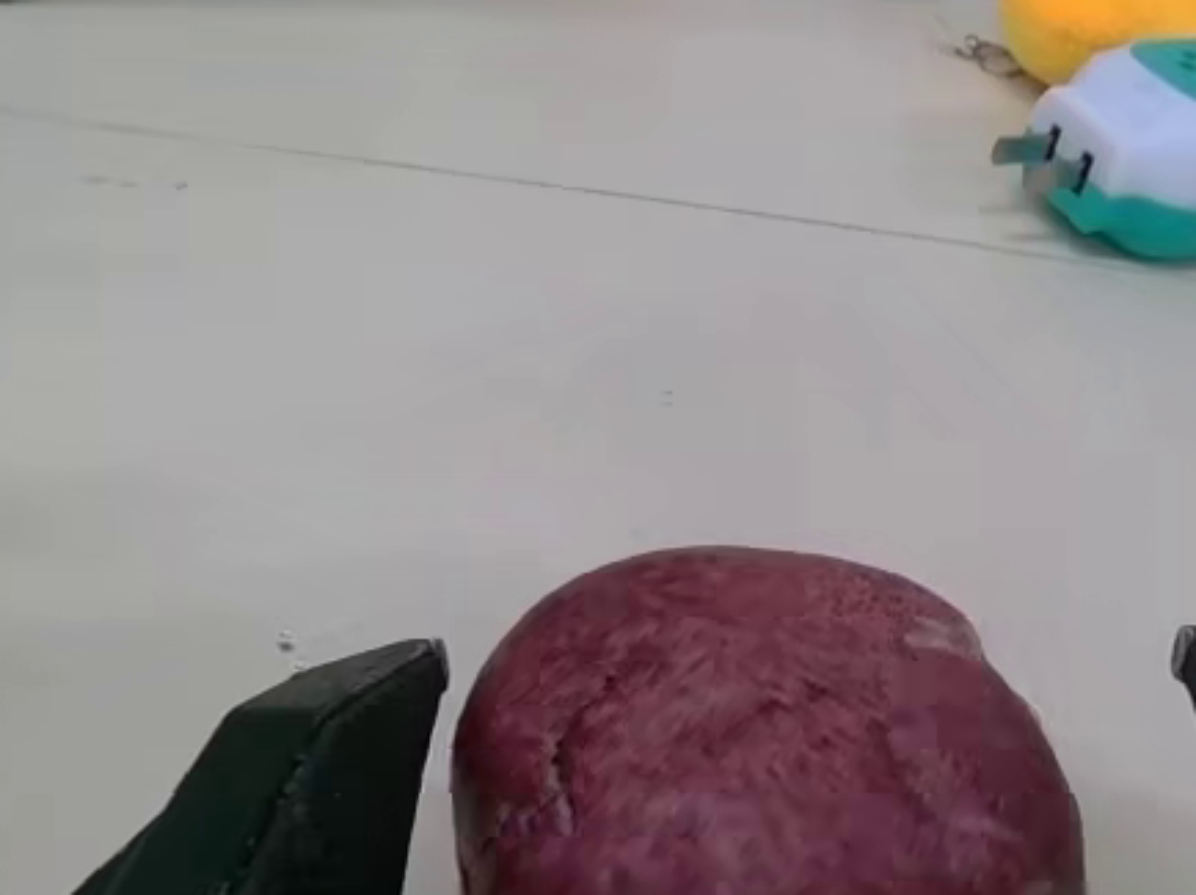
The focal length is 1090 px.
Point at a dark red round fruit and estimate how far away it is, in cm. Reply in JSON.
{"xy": [772, 879], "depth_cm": 7.7}
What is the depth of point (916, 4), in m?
0.362
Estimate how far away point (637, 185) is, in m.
0.256
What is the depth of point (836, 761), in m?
0.078
